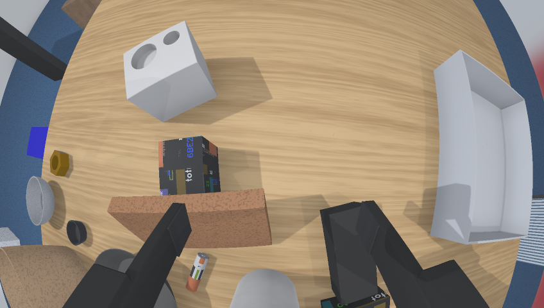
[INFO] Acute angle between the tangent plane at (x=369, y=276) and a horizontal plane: 0 deg
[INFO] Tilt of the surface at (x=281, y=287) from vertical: 0 deg
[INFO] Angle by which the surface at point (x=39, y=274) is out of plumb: 3 deg
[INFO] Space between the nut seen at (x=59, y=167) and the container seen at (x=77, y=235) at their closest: 78 millimeters
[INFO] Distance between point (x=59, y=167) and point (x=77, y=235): 110 millimeters
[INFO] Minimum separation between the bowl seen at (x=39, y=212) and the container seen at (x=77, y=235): 55 millimeters
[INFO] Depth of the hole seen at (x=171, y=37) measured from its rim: 14 millimeters
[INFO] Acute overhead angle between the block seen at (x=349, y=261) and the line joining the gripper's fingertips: 80 deg
